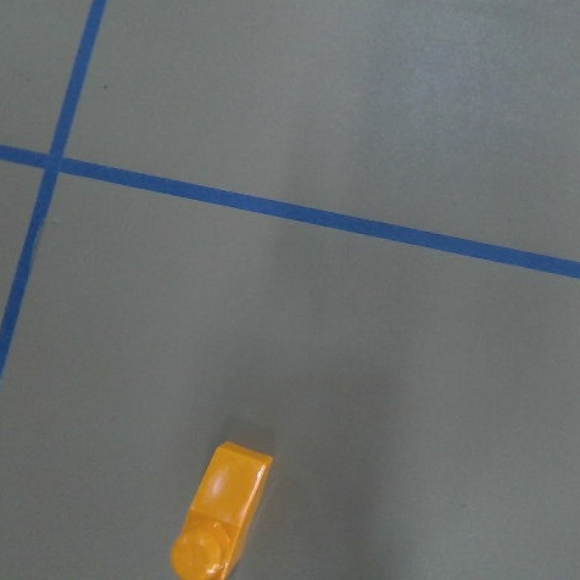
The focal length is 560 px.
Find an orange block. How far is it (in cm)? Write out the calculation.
Location: (206, 550)
Edges: (193, 503), (247, 527)
Apparent span = sqrt((247 - 193)^2 + (527 - 503)^2) = 59 px
Actual span: about 3.3 cm
Distance from the camera = focal length * actual span / apparent span = 560 * 3.3 / 59 = 31.3 cm
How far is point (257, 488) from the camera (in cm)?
31.8
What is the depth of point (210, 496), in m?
0.311
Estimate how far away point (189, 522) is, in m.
0.305
